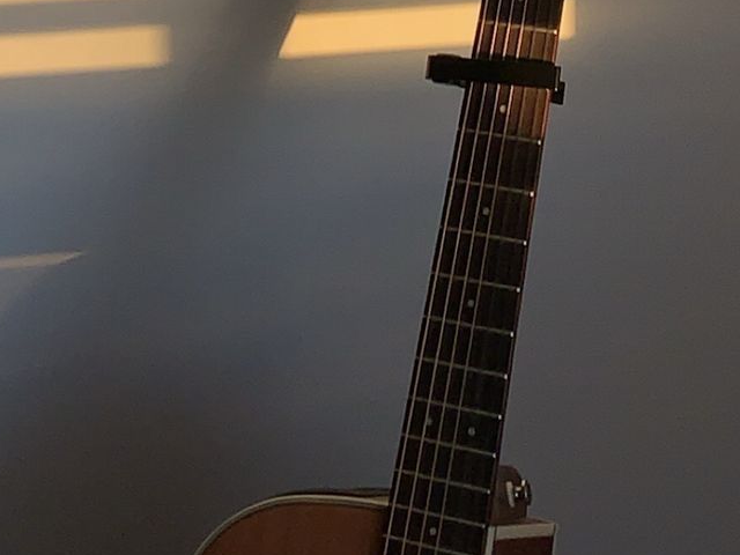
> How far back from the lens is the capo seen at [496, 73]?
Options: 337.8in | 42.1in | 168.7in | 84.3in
42.1in
